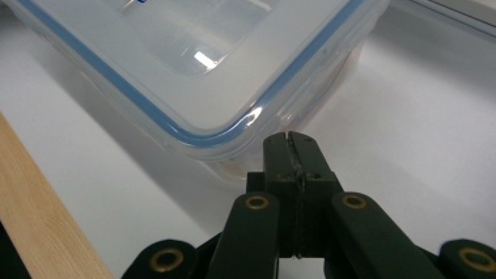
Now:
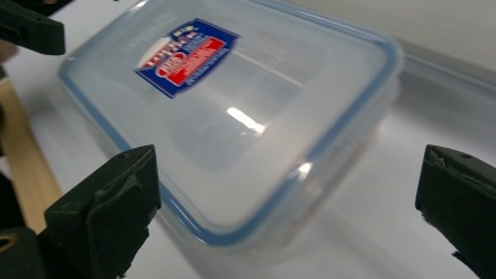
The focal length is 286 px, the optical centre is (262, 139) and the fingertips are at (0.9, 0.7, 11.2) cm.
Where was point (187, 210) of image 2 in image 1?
[166, 113]
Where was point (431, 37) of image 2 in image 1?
out of view
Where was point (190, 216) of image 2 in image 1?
[169, 119]
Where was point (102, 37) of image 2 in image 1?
out of view
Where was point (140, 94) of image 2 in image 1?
[104, 0]
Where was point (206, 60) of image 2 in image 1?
out of view
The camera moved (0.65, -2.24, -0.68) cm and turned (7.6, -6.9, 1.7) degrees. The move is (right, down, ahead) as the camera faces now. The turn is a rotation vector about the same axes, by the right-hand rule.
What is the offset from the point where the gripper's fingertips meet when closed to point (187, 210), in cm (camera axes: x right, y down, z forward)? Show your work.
Match in image 1: (166, 113)
Lens distortion: small
Without the rotation = (166, 113) rotated by (-7.6, 6.9, -1.7) degrees = (203, 154)
Shift in y = 154 - 210 = -56 px
Pixels from centre = 154 - 139 = 15 px
Depth = (focal length × move down - pixels from centre × move ahead) / shift = (286 × (-2.24) - 15 × (-0.68)) / (-56) = (-640.64 - (-10.2)) / (-56) = -630.44 / (-56) = 11.3 cm
Right of the camera = (x - centre x) × depth / focal length = (187 - 262) × 11.3 / 286 = -3.0 cm
Down from the camera = (y - centre y) × depth / focal length = (210 - 139) × 11.3 / 286 = 2.8 cm
From the fingertips = (right, down, depth) - fingertips = (-3.0, 2.8, 11.3) - (0.9, 0.7, 11.2) = (-3.9, 2.1, 0.1) cm
Between the fingers? no
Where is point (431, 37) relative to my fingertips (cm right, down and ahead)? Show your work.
Match in image 1: out of view, so can't triangulate
Depth by eye ≈ 19.2 cm
Right of the camera ≈ 11.5 cm
Down from the camera ≈ -7.0 cm
From the fingertips = (right, down, depth) - fingertips = (11.5, -7.0, 19.2) - (0.9, 0.7, 11.2) = (10.6, -7.7, 8.0) cm
Between the fingers? no
